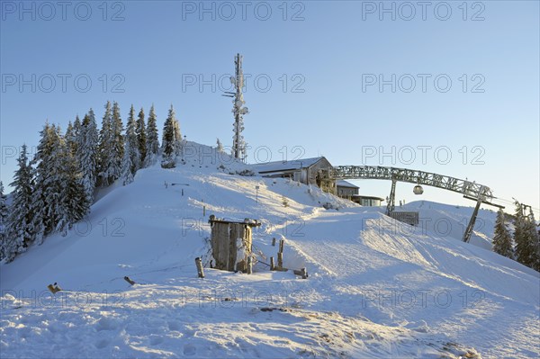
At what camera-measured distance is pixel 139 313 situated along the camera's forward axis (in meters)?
9.84

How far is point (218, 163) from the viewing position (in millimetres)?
60469

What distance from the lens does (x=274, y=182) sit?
54.7 m

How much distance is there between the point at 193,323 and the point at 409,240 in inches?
1002

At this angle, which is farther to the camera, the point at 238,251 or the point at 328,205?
the point at 328,205

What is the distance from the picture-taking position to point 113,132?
68938mm

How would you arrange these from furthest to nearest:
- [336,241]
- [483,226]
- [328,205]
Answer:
[483,226], [328,205], [336,241]

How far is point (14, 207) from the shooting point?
45125 millimetres

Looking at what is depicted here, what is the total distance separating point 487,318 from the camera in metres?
15.3

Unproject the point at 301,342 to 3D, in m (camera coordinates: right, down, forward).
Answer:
(0.64, 3.29, 8.88)

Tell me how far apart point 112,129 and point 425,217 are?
1907 inches

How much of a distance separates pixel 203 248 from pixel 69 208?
24.9 m

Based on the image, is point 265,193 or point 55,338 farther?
point 265,193

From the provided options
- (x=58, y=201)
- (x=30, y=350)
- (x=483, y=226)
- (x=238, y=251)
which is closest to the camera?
(x=30, y=350)

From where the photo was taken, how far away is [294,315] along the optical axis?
11.2m

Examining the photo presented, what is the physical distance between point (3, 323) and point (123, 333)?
2.27 meters

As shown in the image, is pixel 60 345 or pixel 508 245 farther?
pixel 508 245

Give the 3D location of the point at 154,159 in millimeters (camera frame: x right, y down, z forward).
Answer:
(-17379, -2975, 66188)

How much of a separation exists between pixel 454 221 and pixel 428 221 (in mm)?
6735

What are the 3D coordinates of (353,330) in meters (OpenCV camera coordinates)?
(1.98, 3.59, 10.47)

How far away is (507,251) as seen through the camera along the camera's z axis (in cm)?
4650

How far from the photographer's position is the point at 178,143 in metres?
65.4

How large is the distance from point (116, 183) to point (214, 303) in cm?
5809
